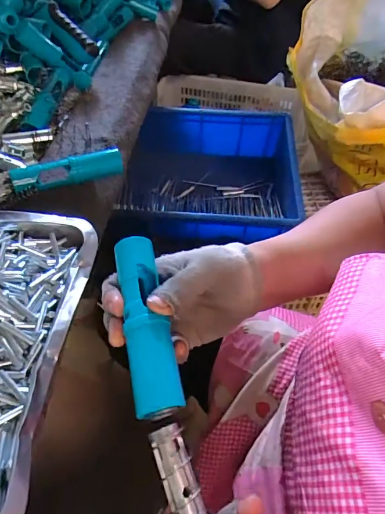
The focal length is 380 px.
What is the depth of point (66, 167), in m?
0.411
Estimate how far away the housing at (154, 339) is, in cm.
25.8
